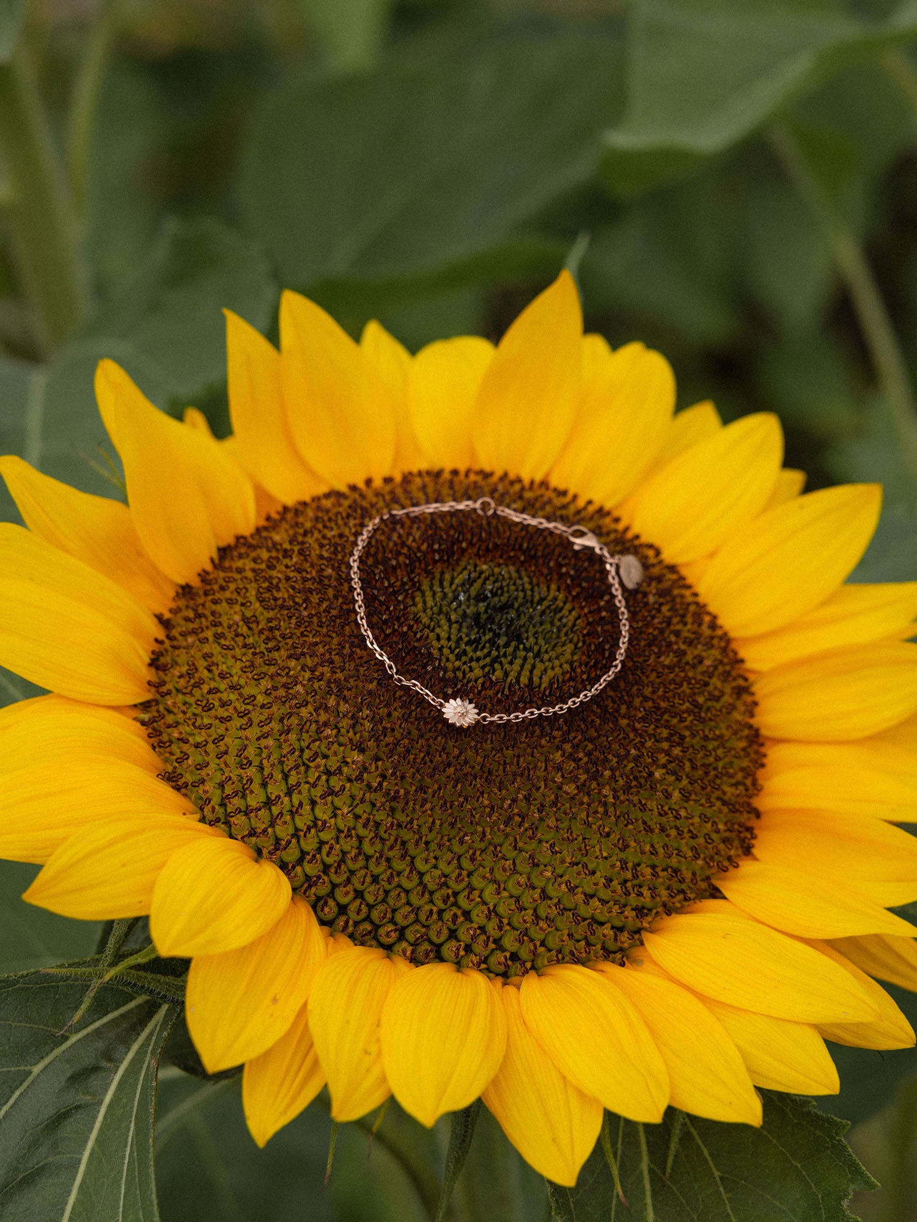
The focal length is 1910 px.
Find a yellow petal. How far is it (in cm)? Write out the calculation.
Pixel: (755, 969)
Endpoints: (645, 932), (873, 1010)
Size in the image = √((873 - 645)² + (1010 - 932)²) = 241 px
Physical size ≈ 4.6 cm
Distance = focal length × physical size / size in the image = 1910 × 4.6 / 241 = 36.5 cm
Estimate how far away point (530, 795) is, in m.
0.383
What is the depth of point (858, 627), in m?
0.424
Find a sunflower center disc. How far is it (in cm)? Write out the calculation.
Pixel: (430, 779)
Endpoints: (166, 638), (753, 814)
Size in the image = √((753 - 166)² + (814 - 638)²) = 613 px
Physical size ≈ 12.5 cm
Distance = focal length × physical size / size in the image = 1910 × 12.5 / 613 = 38.9 cm
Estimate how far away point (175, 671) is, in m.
0.393
